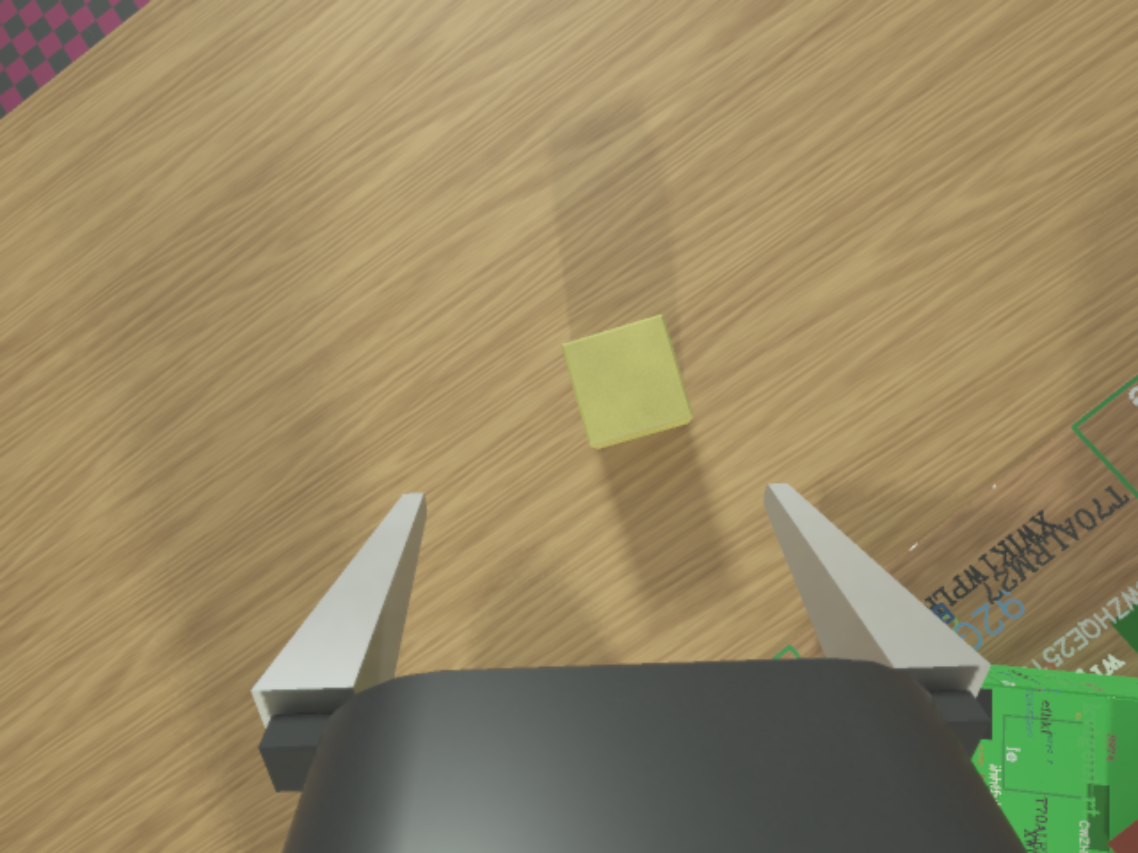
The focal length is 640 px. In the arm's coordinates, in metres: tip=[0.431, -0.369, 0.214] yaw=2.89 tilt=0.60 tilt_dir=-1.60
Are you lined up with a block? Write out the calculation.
Block: pixel (626, 382)
Going straight down, the gripper lands at: (622, 484)
Offset right in the picture ≈ 0.004 m
Offset up in the picture ≈ 0.039 m
Picture right, in the arm's axes = (cos(yaw), sin(yaw)) = (cos(2.89), sin(2.89)) = (-0.969, 0.249)
Picture up, in the arm's axes = (-sin(yaw), cos(yaw)) = (-0.249, -0.969)
Move = offset right × picture right + offset up × picture up = 0.004 × (-0.969, 0.249) + 0.039 × (-0.249, -0.969) = (-0.014, -0.037) m
Goal = tip + move = (0.431, -0.369) + (-0.014, -0.037) = (0.417, -0.406) m
Distance to move = √((-0.014)² + (-0.037)²) = 0.040 m
Lined up (within 0.02 m)? 0.040 ≥ 0.02, so no
